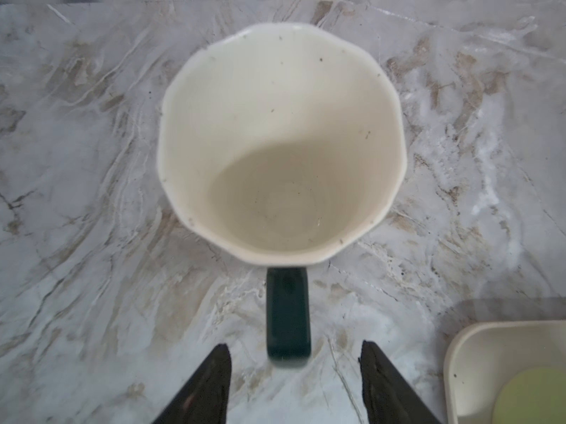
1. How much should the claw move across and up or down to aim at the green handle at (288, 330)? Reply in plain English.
0.2 centimeters left and 2.0 centimeters up, then it's aligned.
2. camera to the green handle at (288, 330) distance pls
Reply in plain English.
Approximately 8.2 centimeters.
